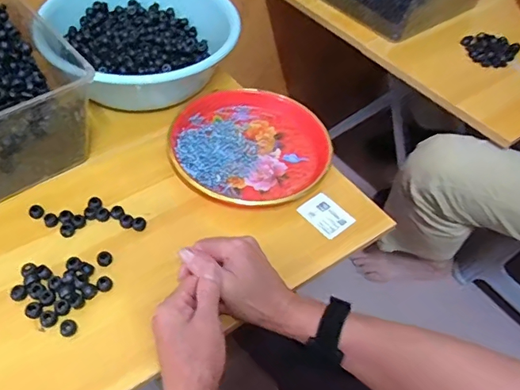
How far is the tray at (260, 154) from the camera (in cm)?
65.9
